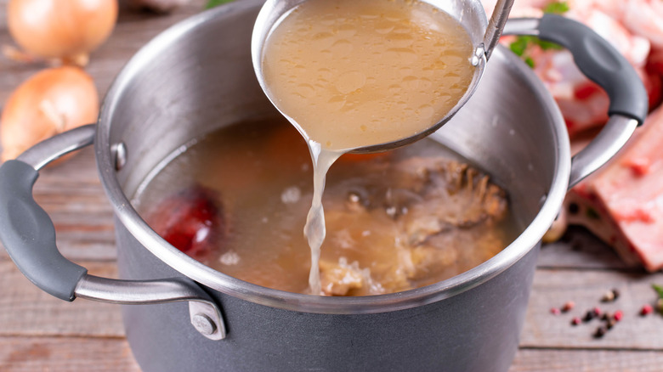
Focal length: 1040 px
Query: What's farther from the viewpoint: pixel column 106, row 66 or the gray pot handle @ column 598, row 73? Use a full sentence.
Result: Of pixel column 106, row 66 and the gray pot handle @ column 598, row 73, the more distant from the viewpoint is pixel column 106, row 66.
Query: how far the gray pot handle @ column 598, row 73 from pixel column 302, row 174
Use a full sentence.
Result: The gray pot handle @ column 598, row 73 and pixel column 302, row 174 are 18.0 centimeters apart.
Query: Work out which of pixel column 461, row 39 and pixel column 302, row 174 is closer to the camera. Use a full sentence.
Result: Between pixel column 461, row 39 and pixel column 302, row 174, the one more in the foreground is pixel column 461, row 39.
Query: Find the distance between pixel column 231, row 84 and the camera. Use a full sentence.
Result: The camera is separated from pixel column 231, row 84 by 64.7 centimeters.
